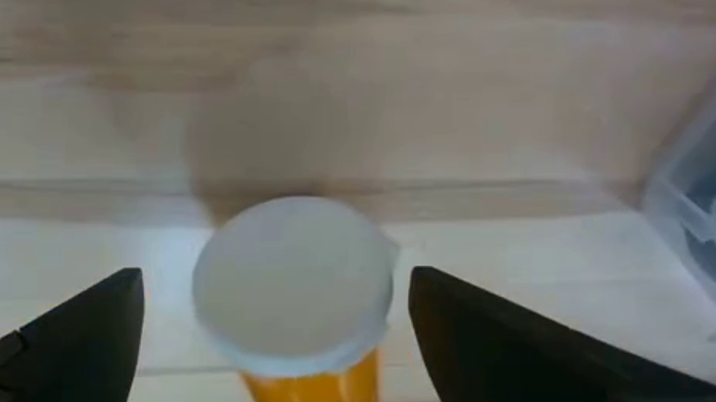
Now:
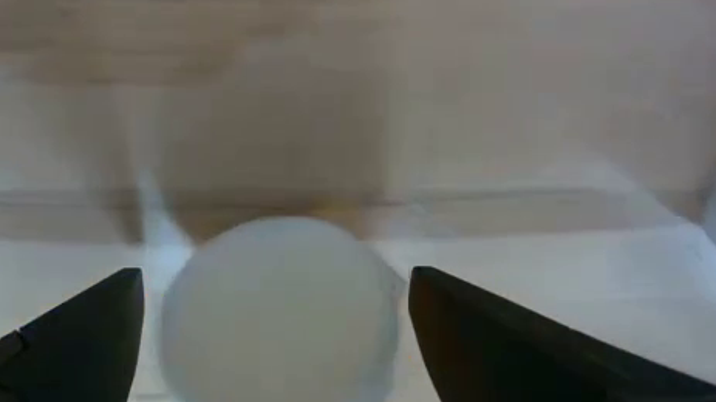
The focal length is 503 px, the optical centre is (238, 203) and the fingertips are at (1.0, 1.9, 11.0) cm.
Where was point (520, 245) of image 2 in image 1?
[492, 228]
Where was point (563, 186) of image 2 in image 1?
[525, 177]
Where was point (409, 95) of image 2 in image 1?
[394, 100]
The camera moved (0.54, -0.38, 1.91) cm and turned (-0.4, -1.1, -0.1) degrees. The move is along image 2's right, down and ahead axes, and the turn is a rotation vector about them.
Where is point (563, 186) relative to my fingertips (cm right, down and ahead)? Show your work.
Match in image 1: (525, 177)
Lens distortion: small
Corrected for the turn = (525, 177) rotated by (0.4, 1.1, 0.1) degrees = (538, 174)
Parallax in x = 538 - 563 = -25 px
Pixels from centre = 538 - 238 = 300 px
Depth = (focal length × move right - pixels from centre × move ahead) / parallax = (503 × 0.54 - 300 × 1.91) / (-25) = (271.62 - 573) / (-25) = -301.38 / (-25) = 12.1 cm
Right of the camera = (x - centre x) × depth / focal length = (563 - 238) × 12.1 / 503 = 7.8 cm
Down from the camera = (y - centre y) × depth / focal length = (186 - 203) × 12.1 / 503 = -0.4 cm
From the fingertips = (right, down, depth) - fingertips = (7.8, -0.4, 12.1) - (1.0, 1.9, 11.0) = (6.8, -2.3, 1.1) cm
Is that point where the fingertips would close? no
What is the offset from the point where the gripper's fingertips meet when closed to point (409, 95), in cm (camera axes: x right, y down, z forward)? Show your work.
Match in image 1: (394, 100)
Lens distortion: small
Corrected for the turn = (394, 100) rotated by (0.4, 1.1, 0.1) degrees = (405, 96)
Parallax in x = 405 - 409 = -4 px, too small to triangulate
Depth ≈ 9.3 cm
Right of the camera = (x - centre x) × depth / focal length = (409 - 238) × 9.3 / 503 = 3.2 cm
Down from the camera = (y - centre y) × depth / focal length = (95 - 203) × 9.3 / 503 = -2.0 cm
From the fingertips = (right, down, depth) - fingertips = (3.2, -2.0, 9.3) - (1.0, 1.9, 11.0) = (2.2, -3.9, -1.7) cm
Is that point where the fingertips would close? no
